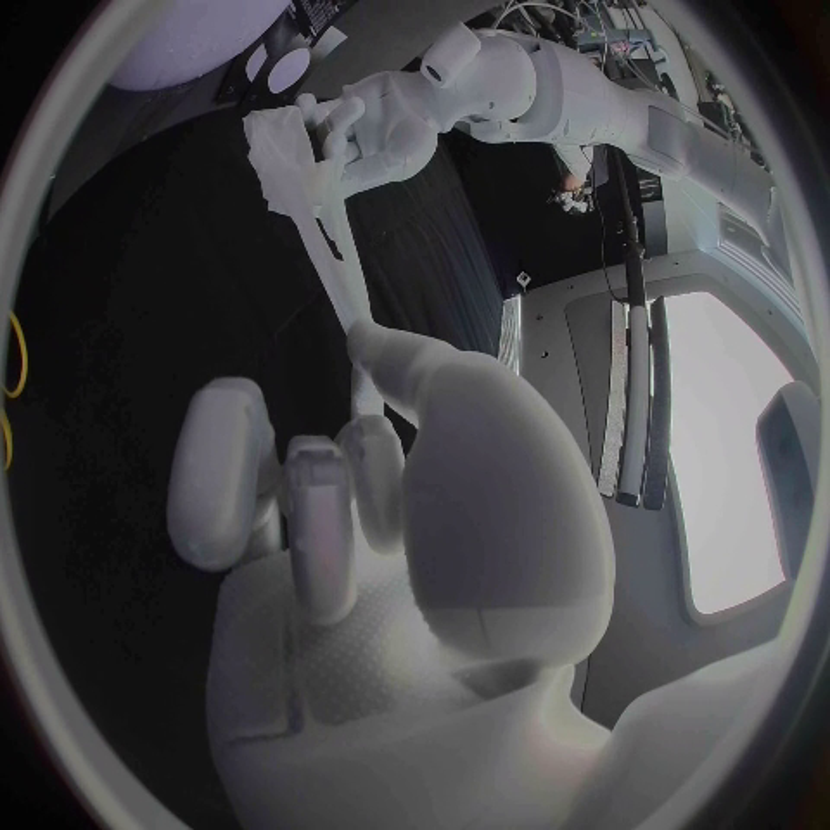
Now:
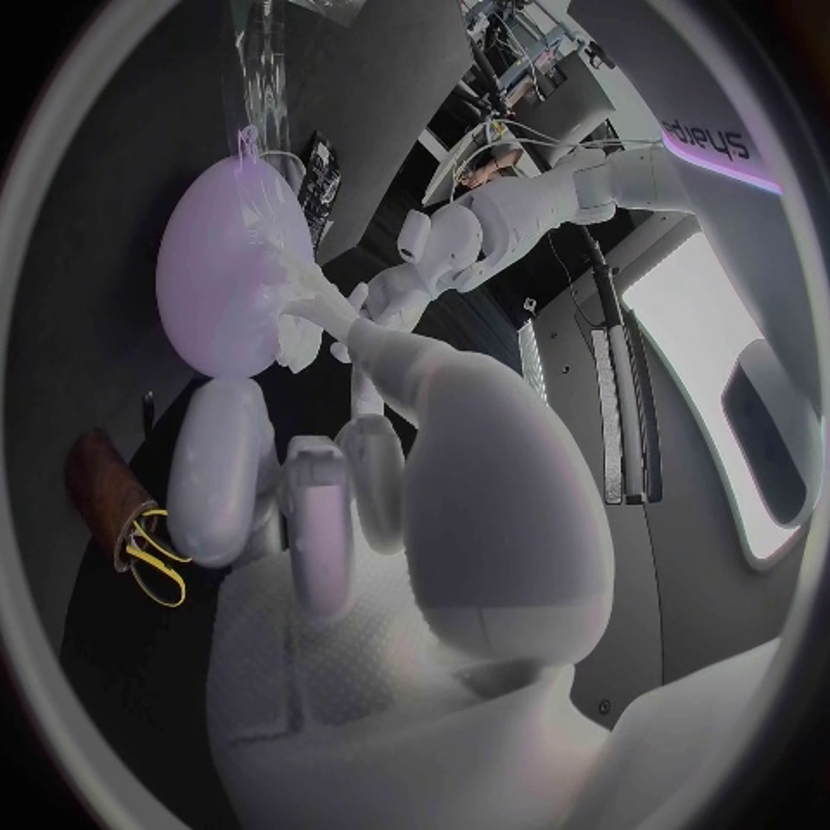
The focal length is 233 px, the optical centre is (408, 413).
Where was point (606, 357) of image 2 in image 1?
[622, 335]
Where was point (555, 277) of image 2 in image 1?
[556, 265]
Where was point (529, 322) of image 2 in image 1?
[518, 297]
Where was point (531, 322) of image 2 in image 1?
[520, 297]
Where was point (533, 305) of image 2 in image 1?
[526, 280]
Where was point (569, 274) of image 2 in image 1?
[570, 268]
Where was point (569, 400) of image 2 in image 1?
[542, 385]
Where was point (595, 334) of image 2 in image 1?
[615, 307]
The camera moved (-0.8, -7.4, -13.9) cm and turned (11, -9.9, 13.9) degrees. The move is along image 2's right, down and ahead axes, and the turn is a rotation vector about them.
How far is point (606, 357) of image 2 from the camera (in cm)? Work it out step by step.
Match in image 1: (622, 335)
Lens distortion: too large to triangulate
Estimated depth ≈ 46.2 cm
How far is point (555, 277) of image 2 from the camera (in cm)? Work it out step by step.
Match in image 1: (556, 265)
Lens distortion: too large to triangulate
Estimated depth ≈ 224.6 cm
